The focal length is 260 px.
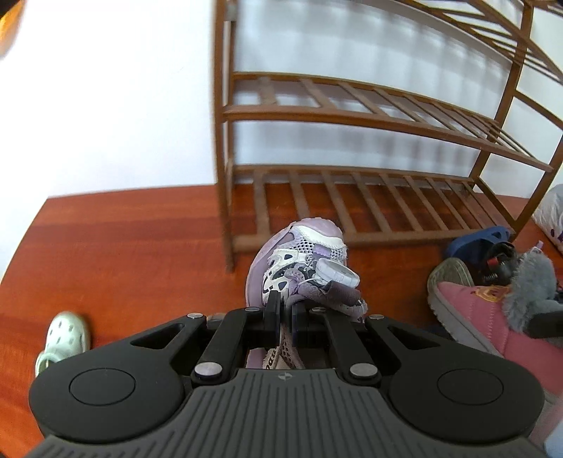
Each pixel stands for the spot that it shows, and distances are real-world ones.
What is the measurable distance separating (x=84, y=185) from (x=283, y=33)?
548mm

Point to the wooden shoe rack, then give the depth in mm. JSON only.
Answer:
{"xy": [369, 116], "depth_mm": 262}

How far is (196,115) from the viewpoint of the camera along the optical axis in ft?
1.449

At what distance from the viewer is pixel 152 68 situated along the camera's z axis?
359 millimetres

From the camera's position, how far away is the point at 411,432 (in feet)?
0.118

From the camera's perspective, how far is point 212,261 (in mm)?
412

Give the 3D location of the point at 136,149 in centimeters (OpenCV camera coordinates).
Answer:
(-31.3, -16.9, 46.4)

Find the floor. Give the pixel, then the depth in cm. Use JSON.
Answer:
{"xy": [123, 253], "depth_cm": 39.8}

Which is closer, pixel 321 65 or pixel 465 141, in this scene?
pixel 465 141

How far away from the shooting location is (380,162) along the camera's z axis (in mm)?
571

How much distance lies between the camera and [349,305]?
10.4 centimetres

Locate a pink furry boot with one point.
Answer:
(492, 317)

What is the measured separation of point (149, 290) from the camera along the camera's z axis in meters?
0.357

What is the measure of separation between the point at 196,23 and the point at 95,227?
0.429 metres

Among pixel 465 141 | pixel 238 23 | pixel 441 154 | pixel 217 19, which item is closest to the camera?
pixel 217 19

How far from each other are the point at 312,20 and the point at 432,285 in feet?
1.607

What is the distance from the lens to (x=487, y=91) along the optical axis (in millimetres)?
442

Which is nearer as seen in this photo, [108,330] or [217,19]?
[217,19]

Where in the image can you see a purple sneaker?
[299,261]

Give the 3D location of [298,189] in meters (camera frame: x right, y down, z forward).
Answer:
(0.022, -0.077, 0.487)

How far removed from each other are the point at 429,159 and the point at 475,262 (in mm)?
281
